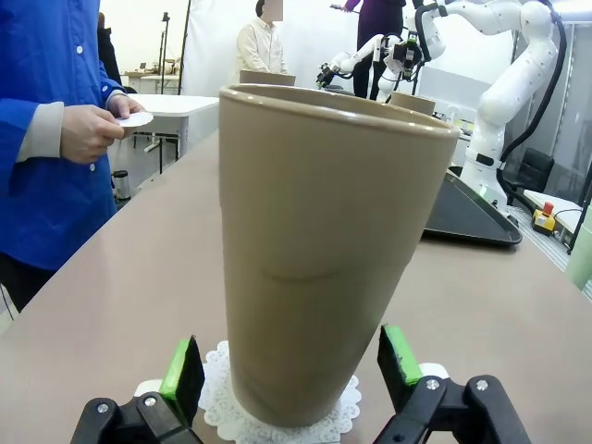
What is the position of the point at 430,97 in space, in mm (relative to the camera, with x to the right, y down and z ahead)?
(1049, -985, 2308)

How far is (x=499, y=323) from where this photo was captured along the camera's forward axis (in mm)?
262

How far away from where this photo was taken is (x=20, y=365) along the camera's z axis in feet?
0.489

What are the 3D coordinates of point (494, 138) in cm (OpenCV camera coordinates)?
(60.1, -26.2, 85.9)

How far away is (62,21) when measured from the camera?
0.356m

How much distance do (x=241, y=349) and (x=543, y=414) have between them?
22.3 centimetres

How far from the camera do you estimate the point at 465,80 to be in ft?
6.831

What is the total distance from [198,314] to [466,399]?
194 millimetres

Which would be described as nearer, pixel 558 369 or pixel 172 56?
pixel 558 369

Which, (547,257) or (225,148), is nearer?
(225,148)

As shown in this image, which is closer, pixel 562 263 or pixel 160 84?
pixel 562 263

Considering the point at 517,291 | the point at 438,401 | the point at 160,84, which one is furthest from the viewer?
the point at 160,84

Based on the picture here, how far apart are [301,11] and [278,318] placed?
335.1 cm

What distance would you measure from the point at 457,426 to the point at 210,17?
312.0 centimetres

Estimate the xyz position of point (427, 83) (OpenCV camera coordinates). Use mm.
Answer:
(1024, -1088, 2276)

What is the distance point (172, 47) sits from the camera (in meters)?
3.627

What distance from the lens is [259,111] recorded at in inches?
3.35

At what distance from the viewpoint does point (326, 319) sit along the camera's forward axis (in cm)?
11.3

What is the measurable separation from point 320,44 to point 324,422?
3.338 meters

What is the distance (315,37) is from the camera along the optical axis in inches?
113.70

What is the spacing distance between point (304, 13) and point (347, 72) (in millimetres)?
1087

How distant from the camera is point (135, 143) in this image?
2.934m

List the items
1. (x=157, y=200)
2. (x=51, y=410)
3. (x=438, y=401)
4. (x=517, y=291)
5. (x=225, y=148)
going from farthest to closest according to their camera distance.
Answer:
(x=157, y=200)
(x=517, y=291)
(x=51, y=410)
(x=225, y=148)
(x=438, y=401)
